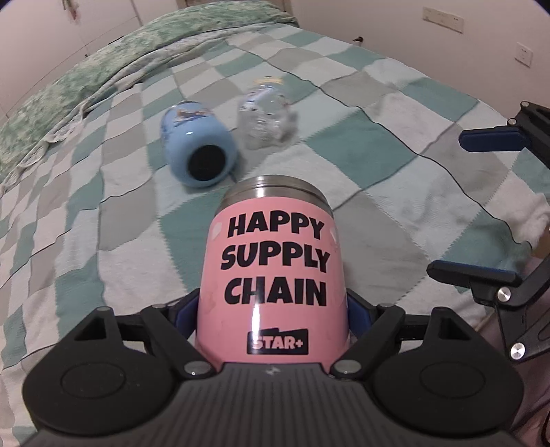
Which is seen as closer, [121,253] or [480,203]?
[480,203]

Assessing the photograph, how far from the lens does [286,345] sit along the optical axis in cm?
8.7

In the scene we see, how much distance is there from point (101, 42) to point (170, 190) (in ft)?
6.164

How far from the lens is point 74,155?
0.449 meters

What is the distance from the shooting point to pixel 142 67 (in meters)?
0.605

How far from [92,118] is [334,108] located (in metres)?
0.650

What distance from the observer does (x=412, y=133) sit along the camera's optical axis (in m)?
0.279

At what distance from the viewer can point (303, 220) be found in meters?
0.119

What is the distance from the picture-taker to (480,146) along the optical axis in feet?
0.448

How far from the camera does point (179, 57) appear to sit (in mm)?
622

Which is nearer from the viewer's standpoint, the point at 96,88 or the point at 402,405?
the point at 402,405

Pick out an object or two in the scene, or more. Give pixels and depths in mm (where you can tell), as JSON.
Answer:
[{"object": "clear glass cup", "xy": [266, 115]}, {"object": "blue cartoon cup", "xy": [197, 153], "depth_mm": 252}, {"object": "pink steel cup", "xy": [272, 271], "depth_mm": 103}]

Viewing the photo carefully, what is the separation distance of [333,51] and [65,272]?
633 mm

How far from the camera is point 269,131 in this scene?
11.81 inches

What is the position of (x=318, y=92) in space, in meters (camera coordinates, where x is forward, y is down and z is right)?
(0.366, -0.218, 0.069)

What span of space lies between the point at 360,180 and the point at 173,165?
0.199m

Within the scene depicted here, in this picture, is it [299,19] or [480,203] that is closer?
[480,203]

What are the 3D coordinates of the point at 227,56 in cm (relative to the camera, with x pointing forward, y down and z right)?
(56.1, -45.7, -12.6)
